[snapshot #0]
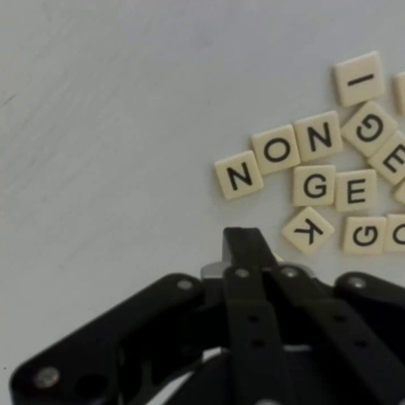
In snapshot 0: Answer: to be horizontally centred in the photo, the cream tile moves left.
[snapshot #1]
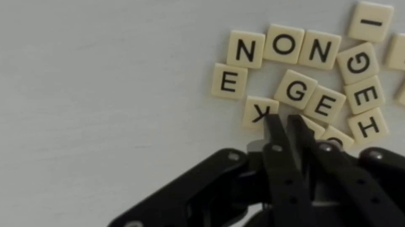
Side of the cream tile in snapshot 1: right.
